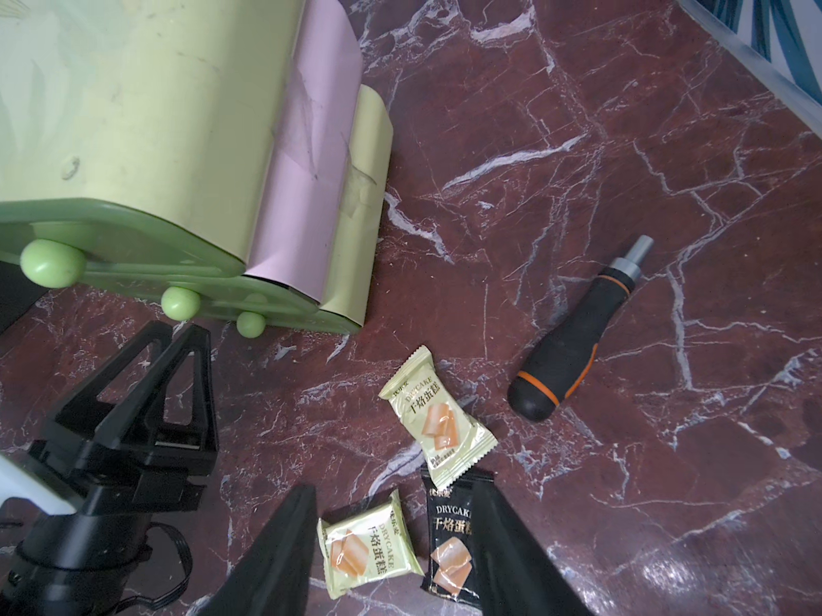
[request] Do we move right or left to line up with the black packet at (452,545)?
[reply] Right.
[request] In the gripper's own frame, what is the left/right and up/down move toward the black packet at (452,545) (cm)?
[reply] Right by 4.1cm / down by 16.3cm.
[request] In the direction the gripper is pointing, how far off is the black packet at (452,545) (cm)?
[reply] Around 8.5cm.
